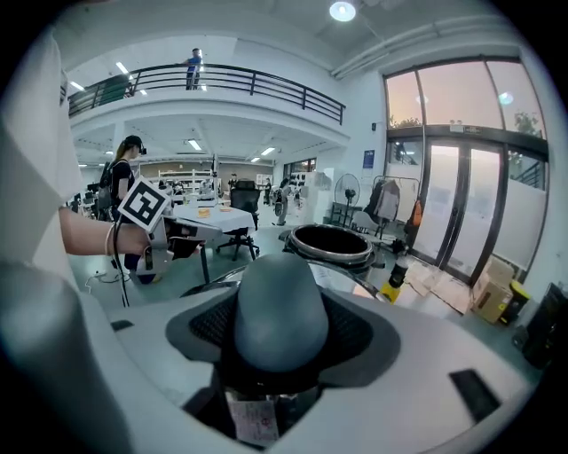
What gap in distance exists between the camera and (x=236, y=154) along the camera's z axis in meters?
5.287

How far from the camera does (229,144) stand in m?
4.530

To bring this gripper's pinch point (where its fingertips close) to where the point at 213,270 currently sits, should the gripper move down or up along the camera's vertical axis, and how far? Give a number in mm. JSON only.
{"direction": "down", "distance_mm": 525}

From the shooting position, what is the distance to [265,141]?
4.103 meters

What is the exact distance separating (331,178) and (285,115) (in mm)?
2085

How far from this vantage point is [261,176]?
605.9 cm

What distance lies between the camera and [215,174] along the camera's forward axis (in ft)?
7.786

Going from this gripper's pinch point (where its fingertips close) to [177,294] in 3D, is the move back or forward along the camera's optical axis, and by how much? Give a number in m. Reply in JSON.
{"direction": "forward", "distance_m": 0.969}

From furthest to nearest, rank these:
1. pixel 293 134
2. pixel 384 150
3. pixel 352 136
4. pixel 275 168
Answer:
pixel 275 168, pixel 293 134, pixel 352 136, pixel 384 150

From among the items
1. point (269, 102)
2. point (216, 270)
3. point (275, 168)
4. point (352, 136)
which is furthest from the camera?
point (275, 168)

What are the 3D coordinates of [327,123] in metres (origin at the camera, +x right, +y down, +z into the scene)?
(1.138, -2.511, 2.772)

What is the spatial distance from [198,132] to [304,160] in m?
4.044

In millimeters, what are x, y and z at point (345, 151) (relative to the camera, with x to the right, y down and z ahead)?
(1813, -2101, 3337)

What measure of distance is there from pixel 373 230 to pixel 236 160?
573.9 cm

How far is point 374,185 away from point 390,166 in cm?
67.7

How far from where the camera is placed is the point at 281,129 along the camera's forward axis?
278.9 centimetres

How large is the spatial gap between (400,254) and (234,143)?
5.922m

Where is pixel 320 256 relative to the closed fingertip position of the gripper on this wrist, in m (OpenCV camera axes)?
(0.086, 0.012, 0.156)

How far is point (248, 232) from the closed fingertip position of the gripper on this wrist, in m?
1.436

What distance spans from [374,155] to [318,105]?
194.9 centimetres

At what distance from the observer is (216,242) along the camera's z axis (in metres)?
2.294

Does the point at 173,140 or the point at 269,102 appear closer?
the point at 269,102

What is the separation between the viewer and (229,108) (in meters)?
1.985

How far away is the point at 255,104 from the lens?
81.14 inches

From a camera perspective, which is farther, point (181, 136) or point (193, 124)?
point (181, 136)

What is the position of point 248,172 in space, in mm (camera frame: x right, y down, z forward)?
(-1520, -2412, 5854)

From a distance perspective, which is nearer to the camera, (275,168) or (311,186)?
(311,186)
